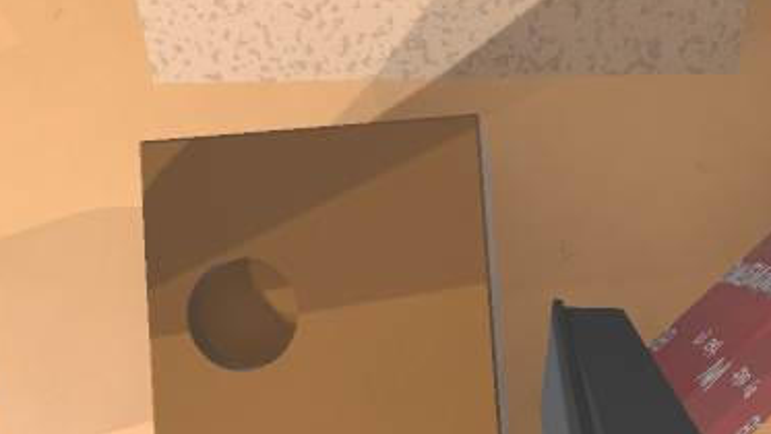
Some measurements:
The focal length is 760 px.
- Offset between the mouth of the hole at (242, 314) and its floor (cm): 0.4 centimetres
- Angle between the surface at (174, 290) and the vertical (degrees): 90 degrees
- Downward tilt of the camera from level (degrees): 81 degrees
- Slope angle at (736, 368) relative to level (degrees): 57 degrees
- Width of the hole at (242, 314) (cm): 1.5 centimetres
